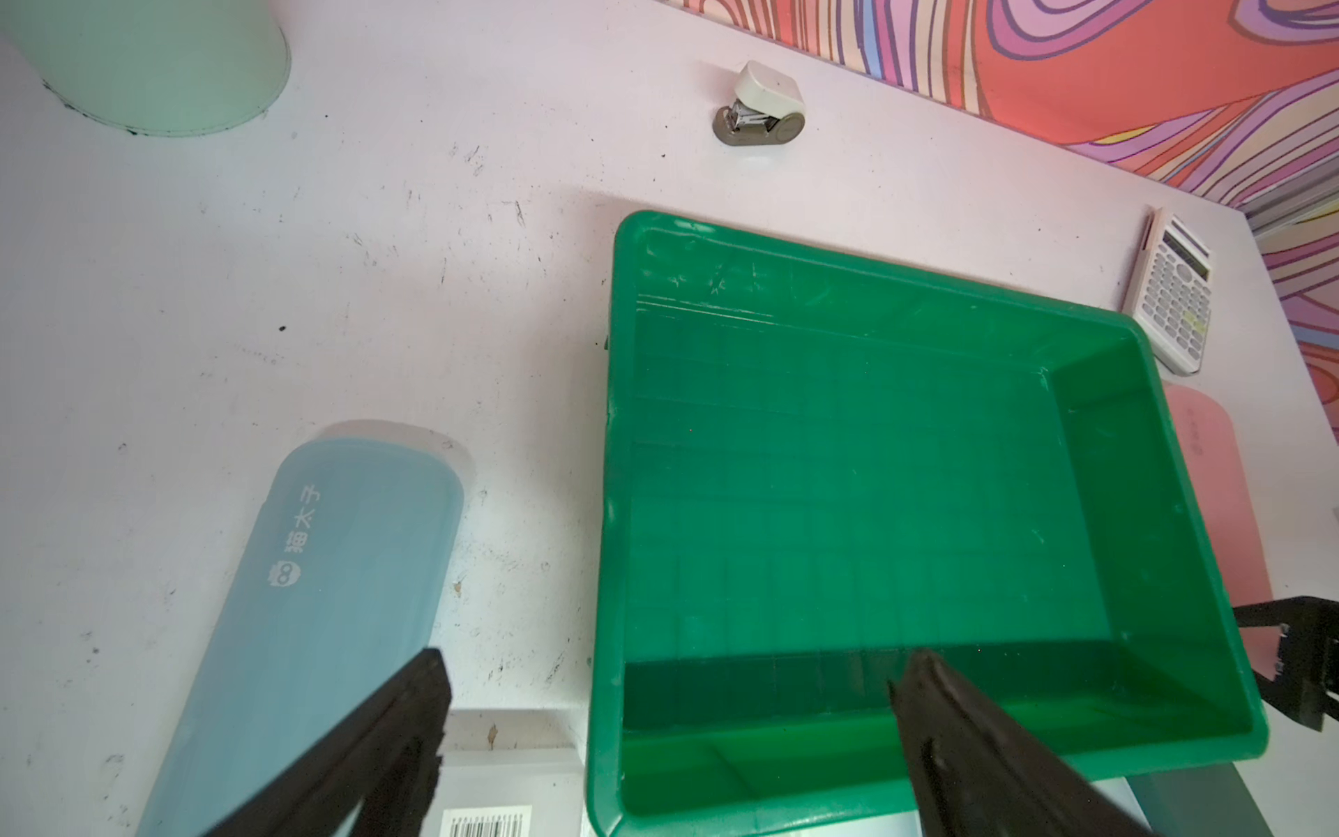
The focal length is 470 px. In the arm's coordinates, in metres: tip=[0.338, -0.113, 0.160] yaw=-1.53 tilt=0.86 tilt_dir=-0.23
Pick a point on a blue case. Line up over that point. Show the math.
Blue case: pixel (328, 614)
Spot straight below the gripper: (603, 639)
Error right in the image ≈ -0.105 m
Error up in the image ≈ 0.007 m
Image right, in the arm's axes = (cos(yaw), sin(yaw)) = (cos(-1.53), sin(-1.53)) = (0.041, -0.999)
Image up, in the arm's axes = (-sin(yaw), cos(yaw)) = (0.999, 0.041)
Move = error right × image right + error up × image up = -0.105 × (0.041, -0.999) + 0.007 × (0.999, 0.041) = (0.003, 0.105) m
New position = tip + move = (0.338, -0.113) + (0.003, 0.105) = (0.341, -0.008) m
Distance to move = √(0.003² + 0.105²) = 0.105 m
Lined up before the move (within 0.02 m)? 0.105 ≥ 0.02, so no
